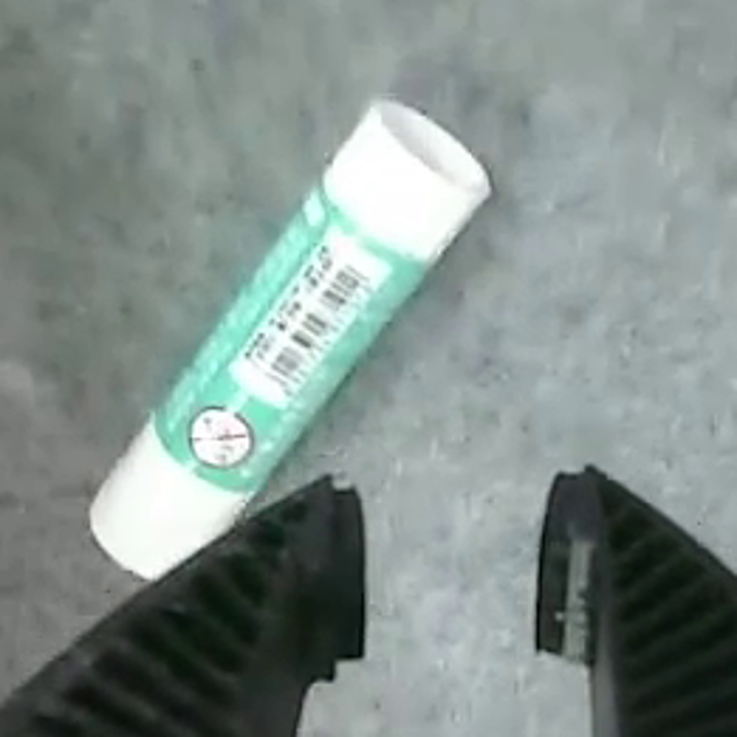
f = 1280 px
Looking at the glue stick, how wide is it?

19 millimetres

